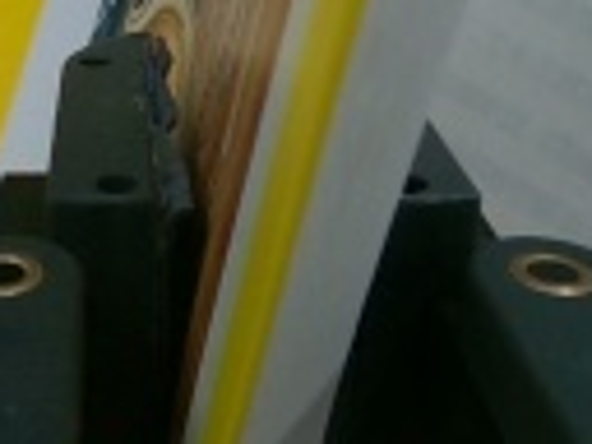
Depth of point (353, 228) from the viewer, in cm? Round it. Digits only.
7
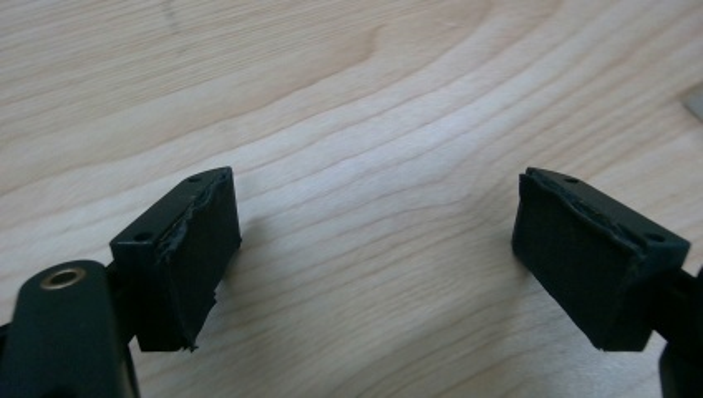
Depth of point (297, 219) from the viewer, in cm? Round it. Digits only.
10
